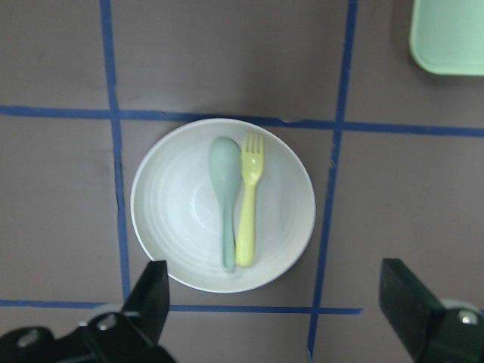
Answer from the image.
Depth to the plate at <175, 215>, please. Round it.
40 cm.
how far is the plate at <175, 215> off the gripper centerline, left or right? Round it.
Left by 10 cm.
